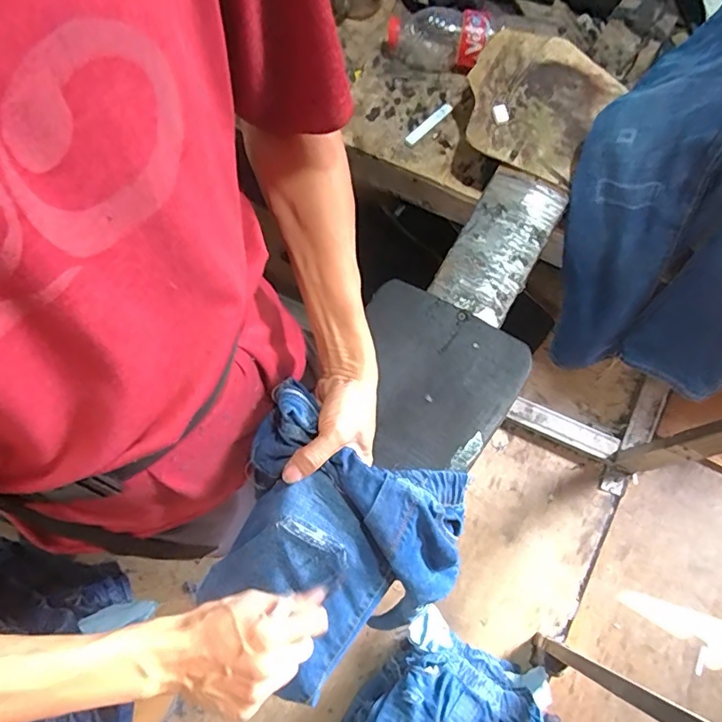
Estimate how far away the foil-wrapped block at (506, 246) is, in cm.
59.6
